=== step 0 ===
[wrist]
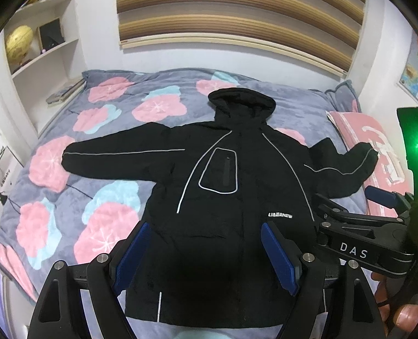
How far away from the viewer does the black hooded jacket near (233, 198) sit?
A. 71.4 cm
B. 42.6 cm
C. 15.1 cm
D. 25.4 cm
B
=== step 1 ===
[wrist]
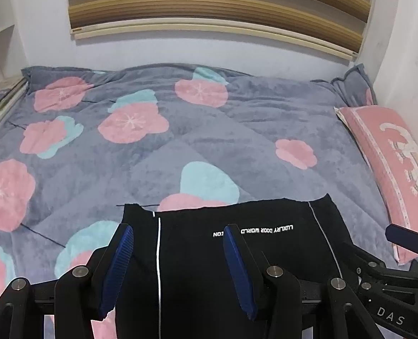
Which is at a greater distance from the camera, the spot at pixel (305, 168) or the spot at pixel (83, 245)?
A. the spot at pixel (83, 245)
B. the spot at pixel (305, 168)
B
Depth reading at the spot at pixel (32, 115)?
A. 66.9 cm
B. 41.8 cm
A
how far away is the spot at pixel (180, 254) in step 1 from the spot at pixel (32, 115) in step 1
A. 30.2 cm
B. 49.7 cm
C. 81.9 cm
C
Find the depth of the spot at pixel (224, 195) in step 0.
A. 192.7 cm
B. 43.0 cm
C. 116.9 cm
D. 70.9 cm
B
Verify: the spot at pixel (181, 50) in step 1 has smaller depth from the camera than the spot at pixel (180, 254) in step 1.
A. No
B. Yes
A
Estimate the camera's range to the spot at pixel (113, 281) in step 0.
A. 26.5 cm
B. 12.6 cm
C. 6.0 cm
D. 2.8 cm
C
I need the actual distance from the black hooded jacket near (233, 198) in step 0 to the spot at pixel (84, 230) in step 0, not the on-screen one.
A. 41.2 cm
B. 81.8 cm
A
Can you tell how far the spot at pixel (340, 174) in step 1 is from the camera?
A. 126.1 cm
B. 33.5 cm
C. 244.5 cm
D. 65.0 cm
D
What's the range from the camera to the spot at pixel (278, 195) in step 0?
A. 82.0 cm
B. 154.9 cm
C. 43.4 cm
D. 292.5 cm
C
